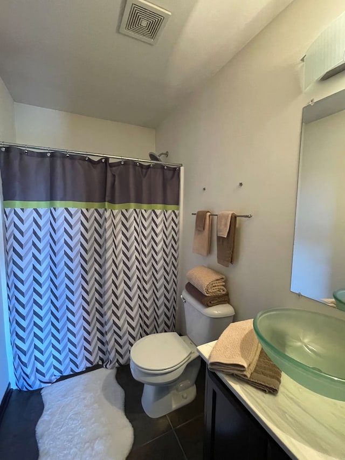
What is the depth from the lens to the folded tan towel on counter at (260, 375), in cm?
72.6
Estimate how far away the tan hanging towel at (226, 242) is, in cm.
137.3
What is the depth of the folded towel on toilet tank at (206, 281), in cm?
144.0
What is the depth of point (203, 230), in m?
1.626
